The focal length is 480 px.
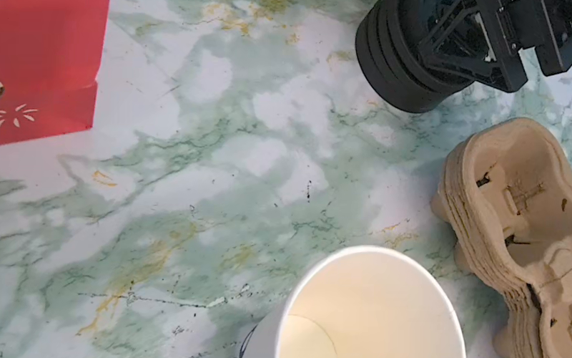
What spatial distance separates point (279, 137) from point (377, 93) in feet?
0.304

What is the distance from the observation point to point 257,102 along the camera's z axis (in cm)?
33.5

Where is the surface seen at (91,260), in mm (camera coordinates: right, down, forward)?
(-95, 39, 272)

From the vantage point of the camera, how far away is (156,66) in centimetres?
31.9

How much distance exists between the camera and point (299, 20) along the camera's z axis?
37.0 centimetres

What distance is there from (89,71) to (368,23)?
21.0cm

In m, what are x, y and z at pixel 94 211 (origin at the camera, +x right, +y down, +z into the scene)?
(-0.096, 0.016, 0.280)

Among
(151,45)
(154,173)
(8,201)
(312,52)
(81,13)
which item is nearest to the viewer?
(81,13)

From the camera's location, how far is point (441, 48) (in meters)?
0.316

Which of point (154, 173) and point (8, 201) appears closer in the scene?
point (8, 201)

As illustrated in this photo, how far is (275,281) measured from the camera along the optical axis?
298 millimetres

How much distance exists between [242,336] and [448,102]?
9.84 inches

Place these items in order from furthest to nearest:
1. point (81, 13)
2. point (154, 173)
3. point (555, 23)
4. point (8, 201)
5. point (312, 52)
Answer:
point (312, 52), point (154, 173), point (8, 201), point (555, 23), point (81, 13)

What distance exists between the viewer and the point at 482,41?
31.0cm

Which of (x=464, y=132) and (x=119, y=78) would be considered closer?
(x=119, y=78)

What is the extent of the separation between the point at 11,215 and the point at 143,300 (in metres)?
0.072

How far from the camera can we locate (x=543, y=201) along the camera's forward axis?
329 mm

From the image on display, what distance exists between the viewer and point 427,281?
205 millimetres

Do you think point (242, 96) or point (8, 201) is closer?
point (8, 201)

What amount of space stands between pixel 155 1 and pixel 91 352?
0.199 metres

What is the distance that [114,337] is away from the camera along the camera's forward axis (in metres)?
0.262

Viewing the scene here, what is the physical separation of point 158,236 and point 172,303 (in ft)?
0.116

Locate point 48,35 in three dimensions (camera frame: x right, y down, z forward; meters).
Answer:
(-0.085, -0.050, 0.206)
